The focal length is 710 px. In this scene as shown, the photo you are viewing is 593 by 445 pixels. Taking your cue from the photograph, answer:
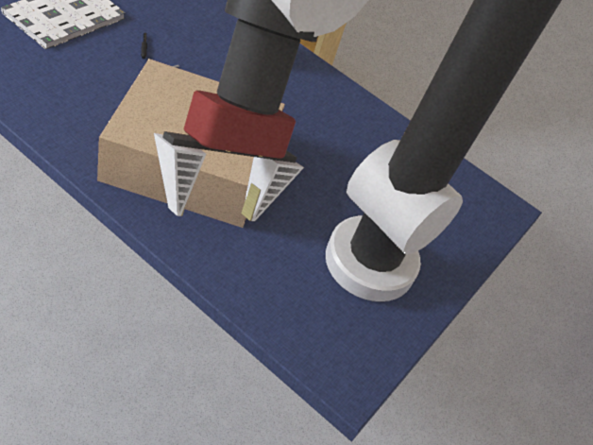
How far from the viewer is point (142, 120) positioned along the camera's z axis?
101.4cm

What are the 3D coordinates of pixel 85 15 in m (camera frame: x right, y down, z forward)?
(-0.371, -0.364, 1.259)

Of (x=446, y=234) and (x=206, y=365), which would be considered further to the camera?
(x=206, y=365)

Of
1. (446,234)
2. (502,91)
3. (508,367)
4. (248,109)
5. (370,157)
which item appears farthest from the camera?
(508,367)

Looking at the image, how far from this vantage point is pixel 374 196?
0.915m

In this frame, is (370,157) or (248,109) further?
(370,157)

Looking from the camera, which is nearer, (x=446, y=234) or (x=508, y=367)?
(x=446, y=234)

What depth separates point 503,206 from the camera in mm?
1212

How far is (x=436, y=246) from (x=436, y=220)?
204 mm

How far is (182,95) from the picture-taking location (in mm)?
1068

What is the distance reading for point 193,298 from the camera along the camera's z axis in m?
0.967

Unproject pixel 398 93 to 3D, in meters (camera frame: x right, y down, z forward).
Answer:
(0.359, -0.453, 2.495)

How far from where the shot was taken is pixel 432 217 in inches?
35.33

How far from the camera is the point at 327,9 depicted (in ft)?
1.869

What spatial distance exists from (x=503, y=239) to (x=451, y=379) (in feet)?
2.328

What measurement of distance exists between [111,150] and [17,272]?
82.6 centimetres

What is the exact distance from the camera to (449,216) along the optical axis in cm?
94.5

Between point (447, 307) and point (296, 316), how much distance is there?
0.757 ft

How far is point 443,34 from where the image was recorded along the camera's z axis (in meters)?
2.819

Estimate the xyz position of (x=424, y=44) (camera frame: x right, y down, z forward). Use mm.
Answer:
(492, -682, 2737)

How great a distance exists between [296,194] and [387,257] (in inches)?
8.13

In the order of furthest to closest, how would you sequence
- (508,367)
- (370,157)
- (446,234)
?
1. (508,367)
2. (446,234)
3. (370,157)

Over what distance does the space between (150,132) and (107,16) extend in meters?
0.385
